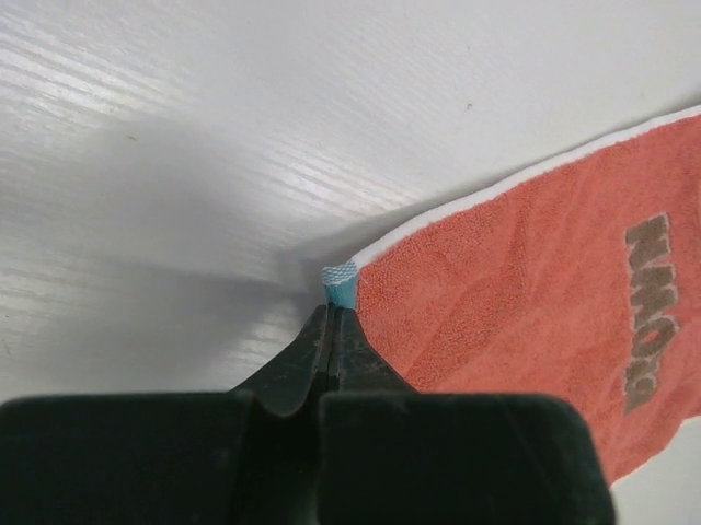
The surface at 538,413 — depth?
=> About 3.3 cm.
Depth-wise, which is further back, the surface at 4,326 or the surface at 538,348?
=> The surface at 538,348.
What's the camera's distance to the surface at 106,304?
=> About 13.7 cm.
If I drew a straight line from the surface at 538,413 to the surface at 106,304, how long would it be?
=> About 14.1 cm.
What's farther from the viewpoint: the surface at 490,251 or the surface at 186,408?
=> The surface at 490,251.
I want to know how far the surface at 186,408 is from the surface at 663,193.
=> About 29.3 cm.
